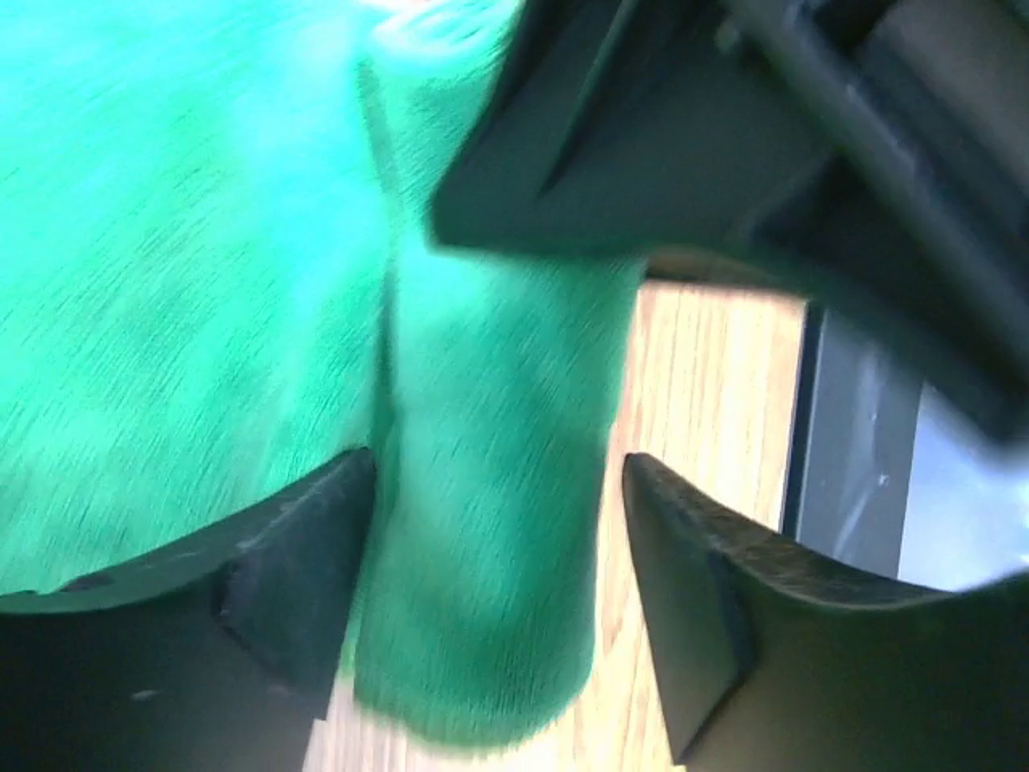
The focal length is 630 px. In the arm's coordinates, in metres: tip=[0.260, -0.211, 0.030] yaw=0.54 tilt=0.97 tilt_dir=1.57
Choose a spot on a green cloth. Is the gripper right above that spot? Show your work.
Green cloth: at (233, 306)
Where the gripper would land: (494, 463)
Offset right in the image ≈ -0.052 m
Offset up in the image ≈ 0.037 m
Image right, in the arm's axes = (cos(yaw), sin(yaw)) = (cos(0.54), sin(0.54)) = (0.858, 0.514)
Image up, in the arm's axes = (-sin(yaw), cos(yaw)) = (-0.514, 0.858)
Move = offset right × image right + offset up × image up = -0.052 × (0.858, 0.514) + 0.037 × (-0.514, 0.858) = (-0.064, 0.005) m
Goal = tip + move = (0.260, -0.211) + (-0.064, 0.005) = (0.196, -0.206) m
Length of the move = √((-0.064)² + 0.005²) = 0.064 m
Lined up (within 0.02 m)? 0.064 ≥ 0.02, so no
